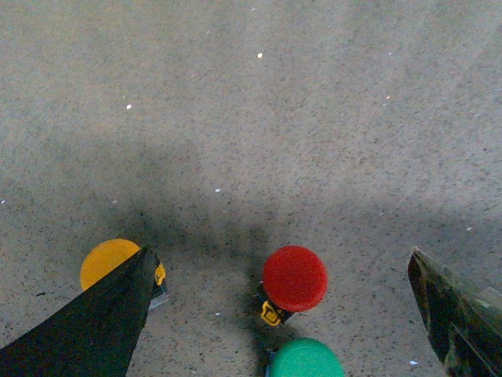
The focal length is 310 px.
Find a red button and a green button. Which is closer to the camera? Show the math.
Red button: at (294, 278), depth ≈ 17.1 cm
Green button: at (306, 360), depth ≈ 15.0 cm
Depths: 15.0 < 17.1
Answer: green button
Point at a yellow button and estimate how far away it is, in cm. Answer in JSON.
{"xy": [106, 261], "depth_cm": 18.2}
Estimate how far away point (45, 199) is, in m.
0.28
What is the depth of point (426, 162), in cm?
30.6
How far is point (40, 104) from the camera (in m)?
0.35
